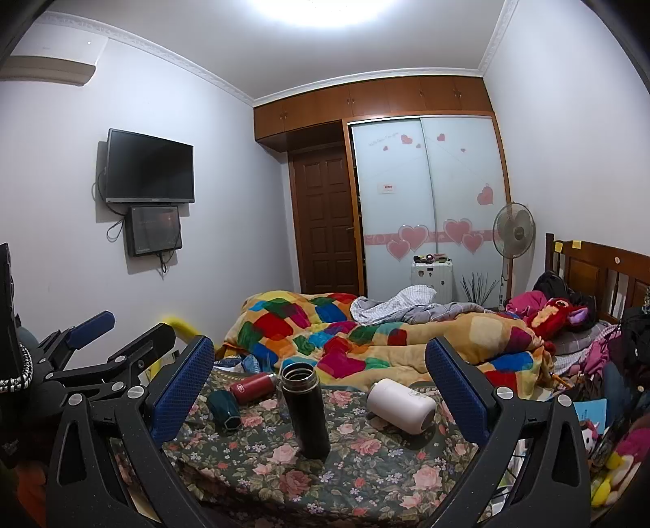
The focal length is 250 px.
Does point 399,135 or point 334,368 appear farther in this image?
point 399,135

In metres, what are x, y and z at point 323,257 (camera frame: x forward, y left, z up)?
(3.108, -0.085, 0.142)

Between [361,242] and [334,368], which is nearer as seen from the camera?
[334,368]

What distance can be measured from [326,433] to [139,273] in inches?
53.91

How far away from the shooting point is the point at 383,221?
224.9 centimetres

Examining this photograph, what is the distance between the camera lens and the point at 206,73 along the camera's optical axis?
1528 mm

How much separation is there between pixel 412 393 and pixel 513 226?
1671 millimetres

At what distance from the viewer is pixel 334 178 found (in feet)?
9.470

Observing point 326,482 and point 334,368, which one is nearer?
point 326,482

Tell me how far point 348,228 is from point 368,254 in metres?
0.684

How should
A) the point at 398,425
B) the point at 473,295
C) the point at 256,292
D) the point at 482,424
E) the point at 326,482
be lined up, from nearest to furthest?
the point at 482,424 < the point at 326,482 < the point at 398,425 < the point at 473,295 < the point at 256,292

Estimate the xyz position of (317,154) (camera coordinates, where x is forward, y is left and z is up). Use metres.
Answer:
(2.900, -0.005, 1.411)

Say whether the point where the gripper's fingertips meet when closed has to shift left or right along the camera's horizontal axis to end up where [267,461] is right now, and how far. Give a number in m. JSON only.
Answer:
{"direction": "left", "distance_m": 0.096}

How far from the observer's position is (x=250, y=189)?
2392mm

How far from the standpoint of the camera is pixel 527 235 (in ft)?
4.481

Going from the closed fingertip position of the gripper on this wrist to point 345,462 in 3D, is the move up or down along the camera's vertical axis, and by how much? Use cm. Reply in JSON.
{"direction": "down", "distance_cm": 31.8}

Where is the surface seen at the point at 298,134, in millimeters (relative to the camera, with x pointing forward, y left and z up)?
(2444, 197, 1455)

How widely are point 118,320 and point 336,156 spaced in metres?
2.760

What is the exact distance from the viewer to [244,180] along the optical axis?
230.2cm

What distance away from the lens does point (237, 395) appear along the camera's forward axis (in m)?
0.538

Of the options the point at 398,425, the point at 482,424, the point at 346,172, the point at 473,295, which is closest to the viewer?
the point at 482,424

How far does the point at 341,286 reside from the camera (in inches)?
121.79

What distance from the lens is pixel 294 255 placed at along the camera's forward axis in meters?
3.232

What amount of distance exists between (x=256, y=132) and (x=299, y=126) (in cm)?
50.8

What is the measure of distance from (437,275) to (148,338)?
6.612 ft

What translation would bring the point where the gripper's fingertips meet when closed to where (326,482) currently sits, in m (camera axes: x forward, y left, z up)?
(0.189, -0.014, -0.333)

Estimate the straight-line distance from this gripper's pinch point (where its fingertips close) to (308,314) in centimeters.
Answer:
112.0
